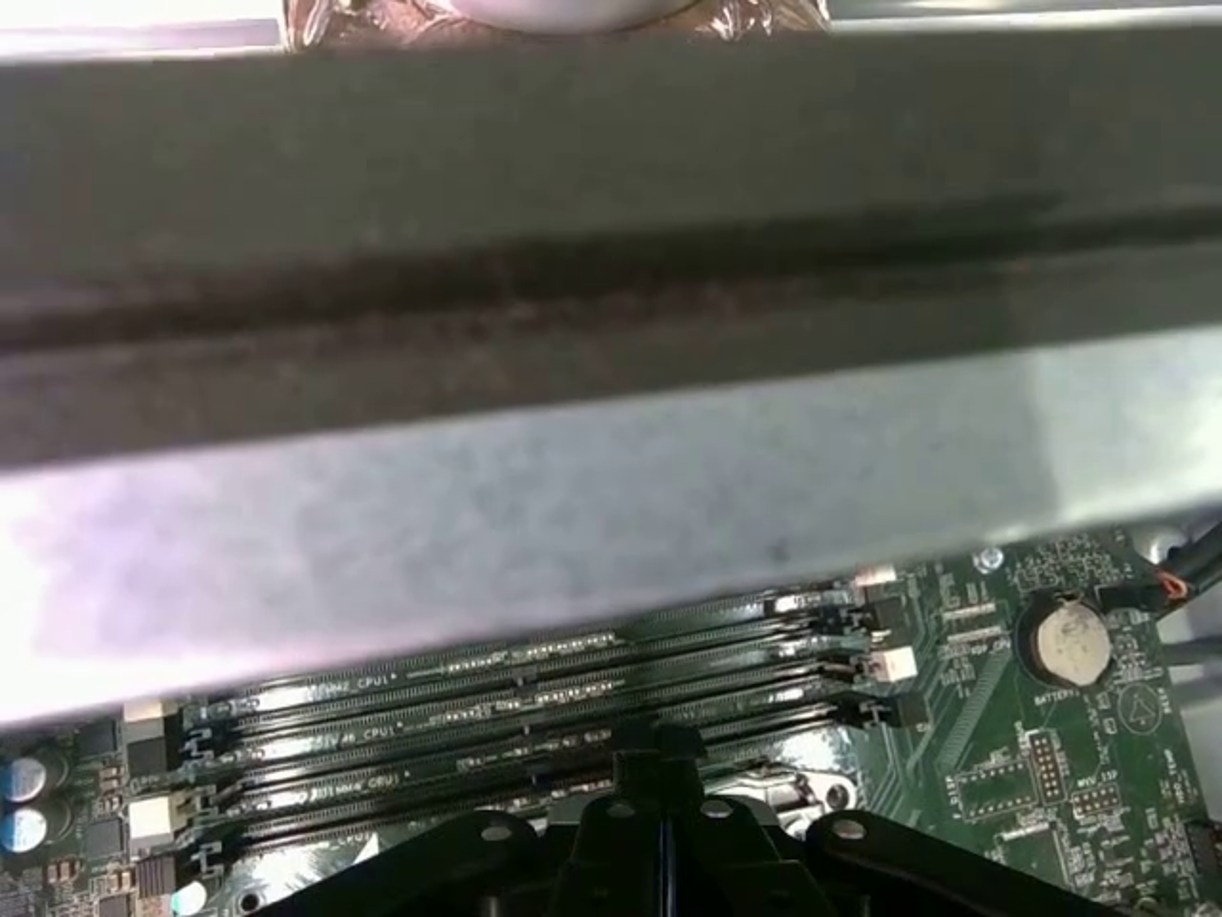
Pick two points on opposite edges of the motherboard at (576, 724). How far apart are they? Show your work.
Physical size ~ 26.0 cm
Endpoints: (67, 725), (1180, 723)
Size in the image = sqrt((1180 - 67)**2 + (725 - 723)**2) = 1113 px
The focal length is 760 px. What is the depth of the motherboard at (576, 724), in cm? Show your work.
Distance = focal length * physical size / size in the image = 760 * 26.0 / 1113 = 17.8 cm
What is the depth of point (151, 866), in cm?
13.4
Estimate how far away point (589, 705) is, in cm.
16.7
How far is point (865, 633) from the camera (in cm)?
16.9
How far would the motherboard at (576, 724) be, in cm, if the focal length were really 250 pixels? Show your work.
Distance = focal length * physical size / size in the image = 250 * 26.0 / 1113 = 5.8 cm
